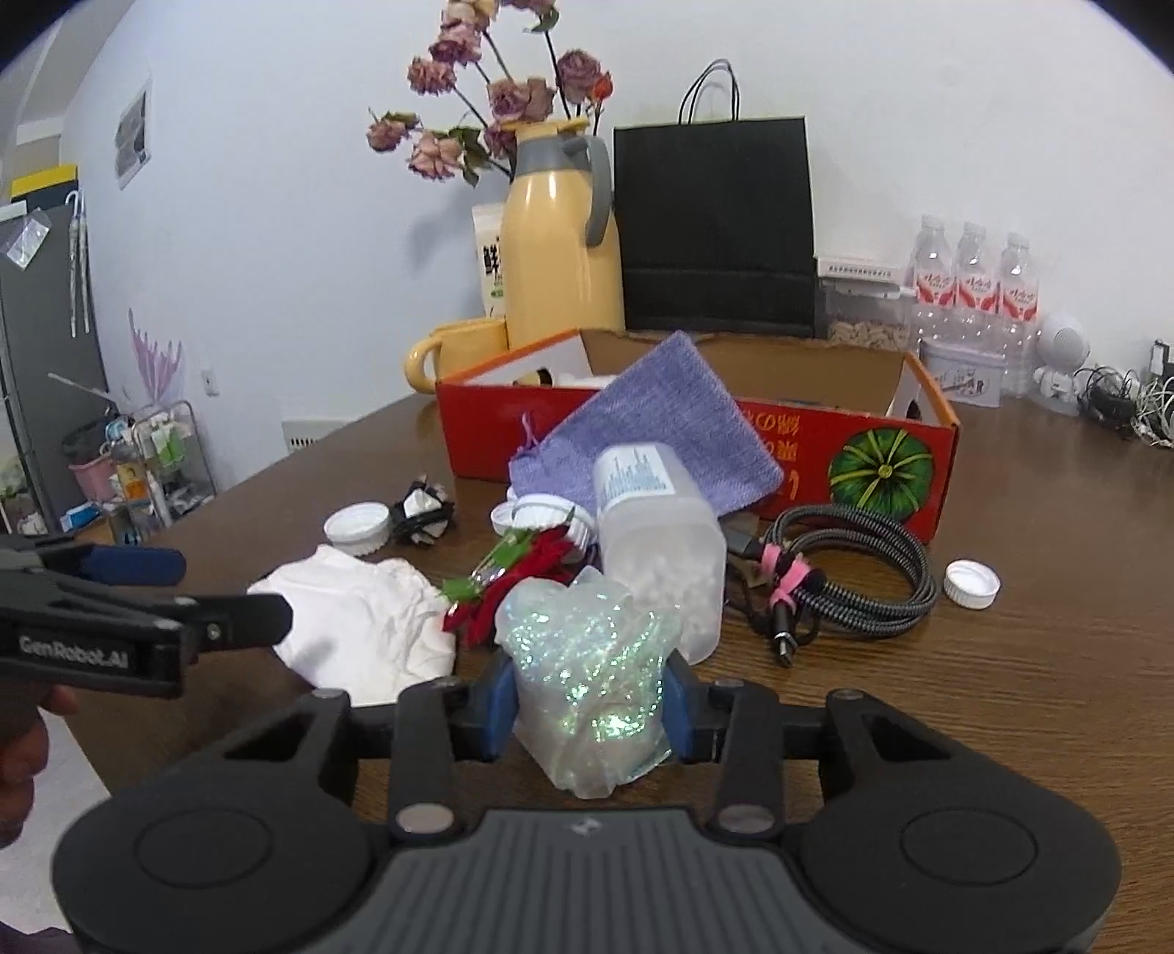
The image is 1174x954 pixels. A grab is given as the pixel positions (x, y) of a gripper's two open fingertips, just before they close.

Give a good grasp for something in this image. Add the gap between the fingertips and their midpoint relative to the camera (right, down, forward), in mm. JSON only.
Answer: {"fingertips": [[963, 629], [992, 567]], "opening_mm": 67, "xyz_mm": [195, 32, 219]}

